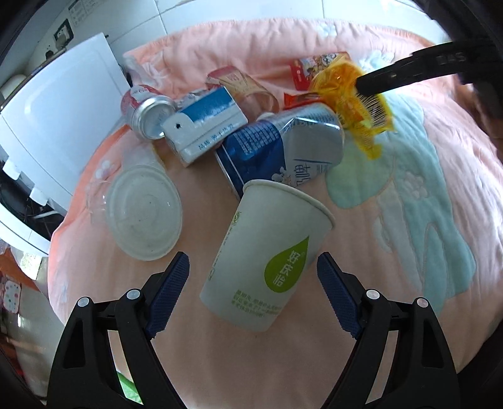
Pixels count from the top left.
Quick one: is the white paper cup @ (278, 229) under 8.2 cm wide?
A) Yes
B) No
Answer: A
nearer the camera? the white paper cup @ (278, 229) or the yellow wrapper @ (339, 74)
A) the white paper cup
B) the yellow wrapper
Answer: A
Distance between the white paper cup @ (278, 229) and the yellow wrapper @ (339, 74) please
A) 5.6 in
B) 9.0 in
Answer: A
